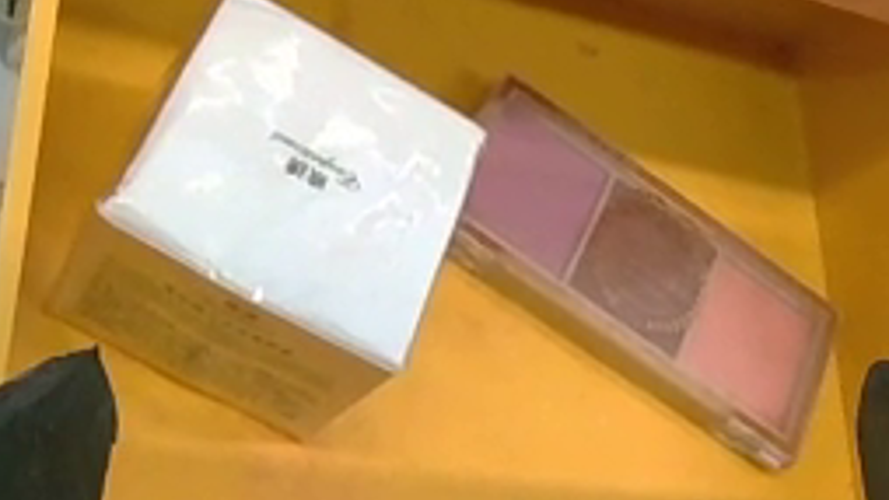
Query: The small white cube-shaped box near [288, 187]: how wide in centimeters?
Result: 5.5 centimeters
Query: For the small white cube-shaped box near [288, 187] and the pink three-pan palette near [645, 267], which is farther from the camera?
Result: the pink three-pan palette
Query: Taking depth into account, what's the distance between the small white cube-shaped box near [288, 187] and the pink three-pan palette near [645, 267] in centimeters?
Result: 10.8 centimeters
